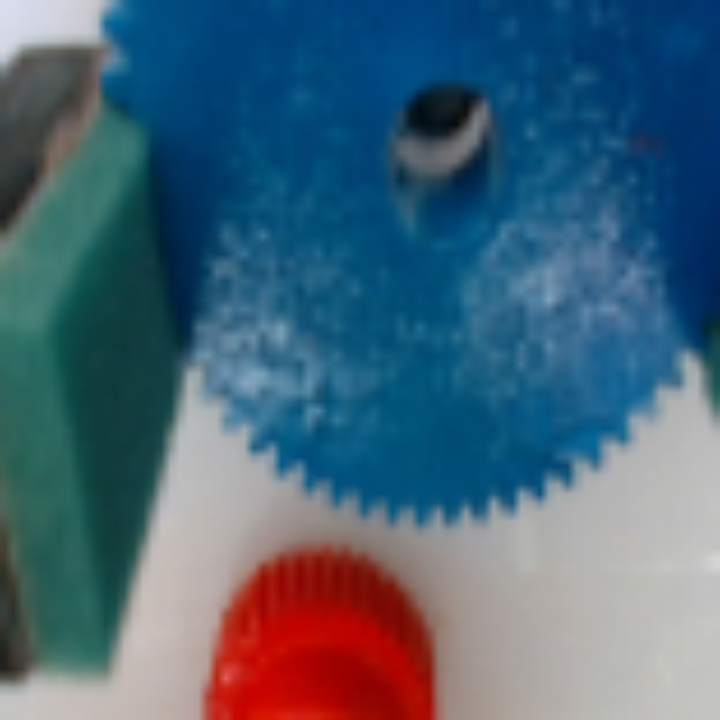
point (632, 678) distance from lens (centimetres)	30.4
3D distance between point (623, 475) and point (207, 438) (centimetres)	16.5
point (207, 438) camera depth (centimetres)	26.1
